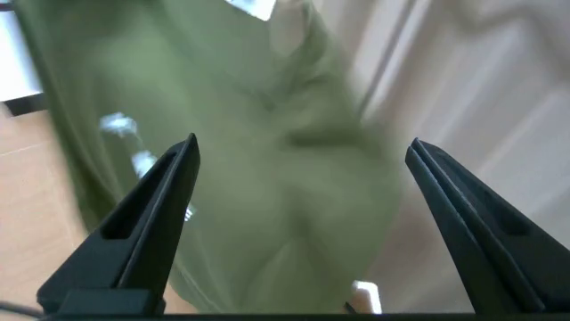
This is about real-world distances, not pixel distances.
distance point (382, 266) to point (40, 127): 169.5 centimetres
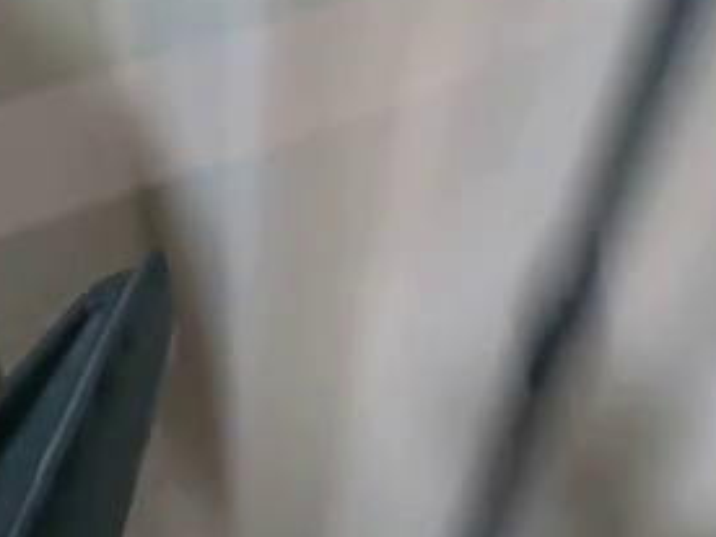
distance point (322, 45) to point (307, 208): 12.1 centimetres
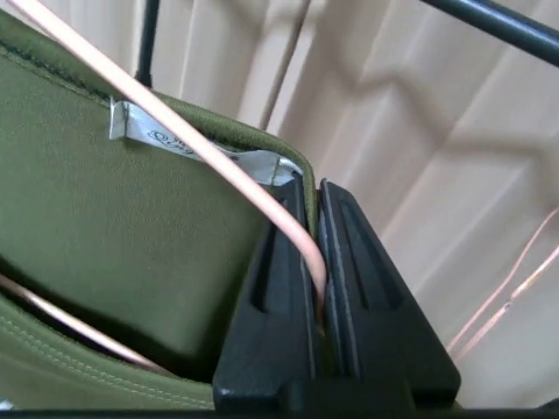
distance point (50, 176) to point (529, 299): 65.7 centimetres
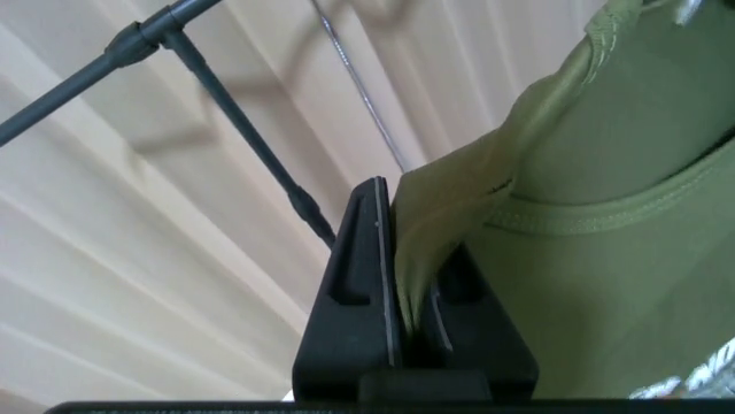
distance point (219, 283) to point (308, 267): 22.1 centimetres
